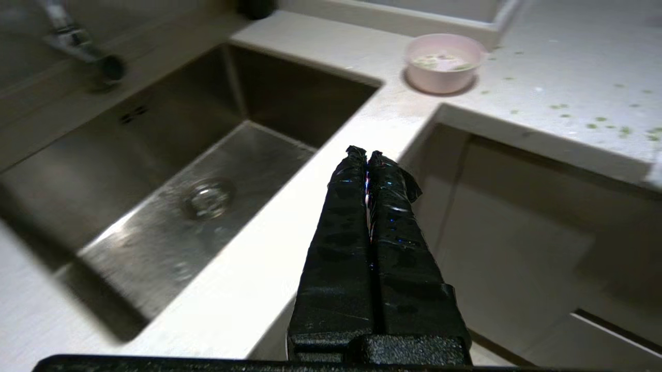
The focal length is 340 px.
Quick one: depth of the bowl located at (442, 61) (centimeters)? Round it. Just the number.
55
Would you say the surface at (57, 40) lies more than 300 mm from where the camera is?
yes
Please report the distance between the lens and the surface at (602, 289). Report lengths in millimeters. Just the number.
624
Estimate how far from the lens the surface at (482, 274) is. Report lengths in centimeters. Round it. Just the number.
79
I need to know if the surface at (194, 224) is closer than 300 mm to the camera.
no
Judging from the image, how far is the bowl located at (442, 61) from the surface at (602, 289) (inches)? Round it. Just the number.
20
